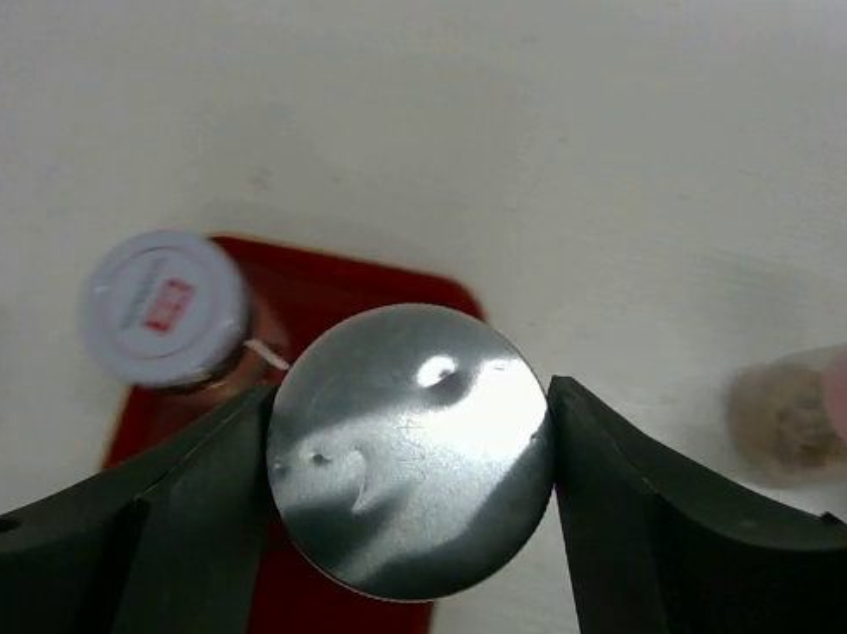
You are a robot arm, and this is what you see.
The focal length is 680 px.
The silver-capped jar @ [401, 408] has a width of 0.056 m.
